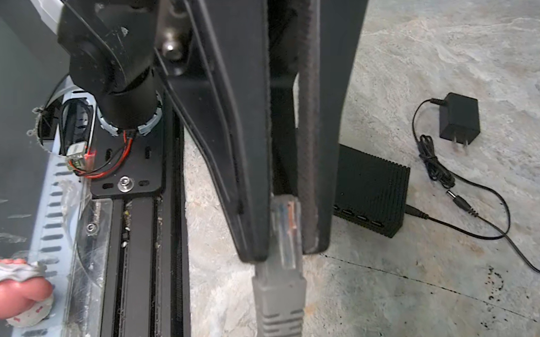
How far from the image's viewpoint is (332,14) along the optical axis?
86 mm

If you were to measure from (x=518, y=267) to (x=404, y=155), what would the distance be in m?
0.14

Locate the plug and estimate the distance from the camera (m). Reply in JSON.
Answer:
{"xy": [285, 227], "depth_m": 0.092}

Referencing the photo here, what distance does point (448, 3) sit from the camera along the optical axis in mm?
575

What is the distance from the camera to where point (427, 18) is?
0.55 m

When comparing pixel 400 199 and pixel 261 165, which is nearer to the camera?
pixel 261 165

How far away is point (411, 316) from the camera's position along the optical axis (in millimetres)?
317

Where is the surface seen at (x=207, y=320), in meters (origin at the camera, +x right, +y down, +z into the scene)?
(-0.054, 0.121, 0.295)

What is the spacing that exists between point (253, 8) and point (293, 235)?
2.09 inches

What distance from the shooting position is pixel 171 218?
336 mm

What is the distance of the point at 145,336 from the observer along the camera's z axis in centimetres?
28.1

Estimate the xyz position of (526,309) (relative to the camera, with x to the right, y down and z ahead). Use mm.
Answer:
(230, 119, 333)

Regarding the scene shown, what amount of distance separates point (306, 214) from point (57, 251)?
299 mm

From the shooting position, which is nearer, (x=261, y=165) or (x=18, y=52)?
(x=261, y=165)

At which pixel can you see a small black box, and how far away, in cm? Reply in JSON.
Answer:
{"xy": [371, 190], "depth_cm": 34.7}

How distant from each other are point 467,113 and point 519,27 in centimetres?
25.7

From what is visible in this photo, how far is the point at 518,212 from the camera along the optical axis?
386mm

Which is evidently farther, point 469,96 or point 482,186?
point 469,96

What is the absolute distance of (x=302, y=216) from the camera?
94 mm
